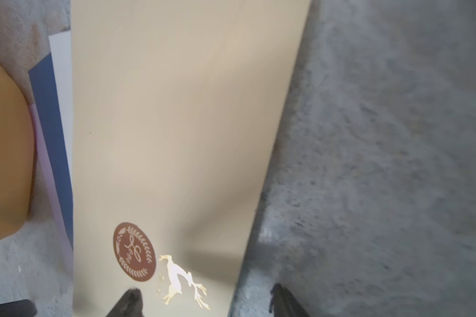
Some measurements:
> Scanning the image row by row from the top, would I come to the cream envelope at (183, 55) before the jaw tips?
yes
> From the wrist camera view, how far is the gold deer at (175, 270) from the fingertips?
29 mm
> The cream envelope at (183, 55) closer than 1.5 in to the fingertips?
no
